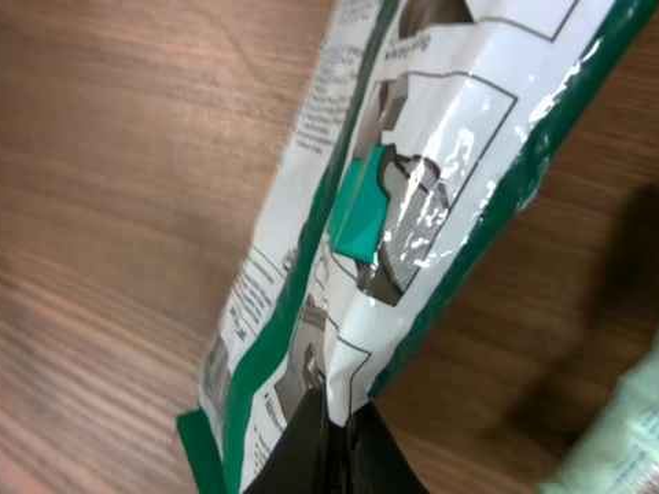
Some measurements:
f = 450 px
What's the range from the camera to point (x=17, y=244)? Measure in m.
Approximately 0.250 meters.

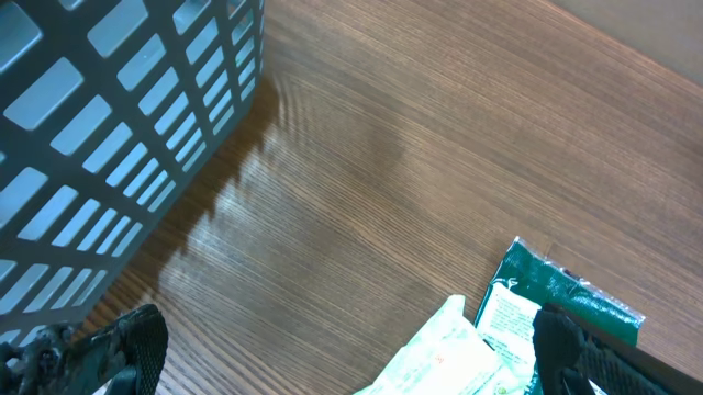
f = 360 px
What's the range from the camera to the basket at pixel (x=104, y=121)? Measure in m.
Approximately 0.158 meters.

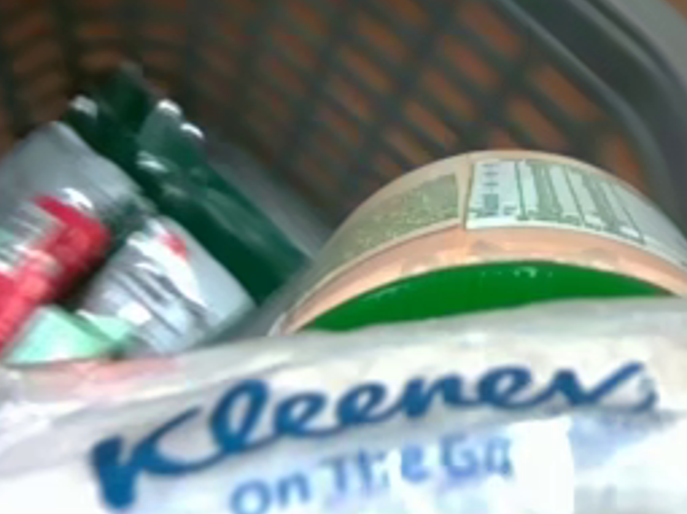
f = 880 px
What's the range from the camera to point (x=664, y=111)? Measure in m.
Approximately 0.271 meters.

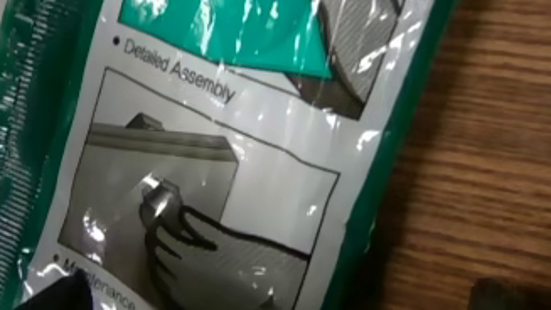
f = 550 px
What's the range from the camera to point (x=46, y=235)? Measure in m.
Approximately 0.113 meters.

